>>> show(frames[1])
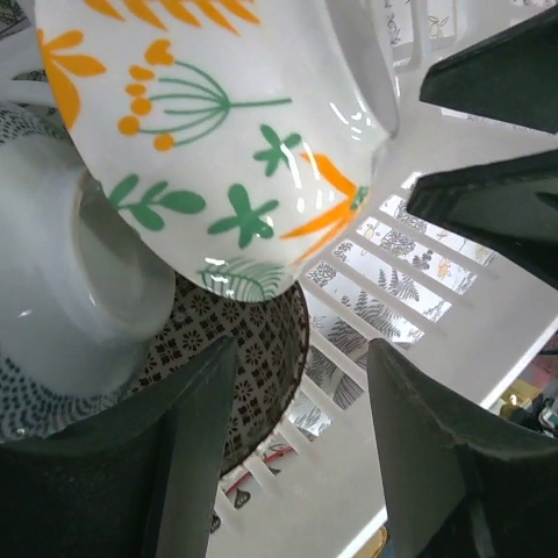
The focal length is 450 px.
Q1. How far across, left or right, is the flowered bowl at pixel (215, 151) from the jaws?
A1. Left: 1.9 centimetres

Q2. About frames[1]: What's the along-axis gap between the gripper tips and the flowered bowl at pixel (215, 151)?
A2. ~1.1 centimetres

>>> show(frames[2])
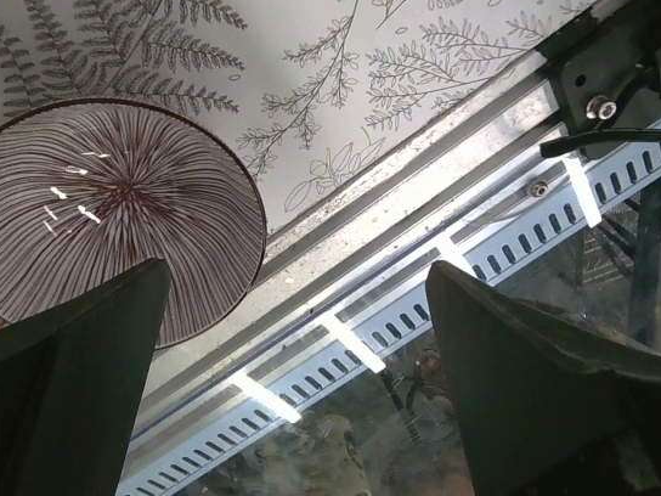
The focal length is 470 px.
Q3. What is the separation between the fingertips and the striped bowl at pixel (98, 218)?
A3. ~11.7 centimetres

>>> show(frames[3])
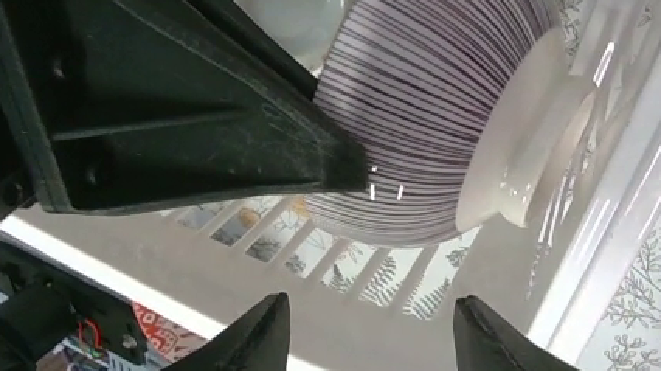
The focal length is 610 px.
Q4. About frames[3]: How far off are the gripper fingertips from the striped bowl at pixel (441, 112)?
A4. ~4.6 centimetres

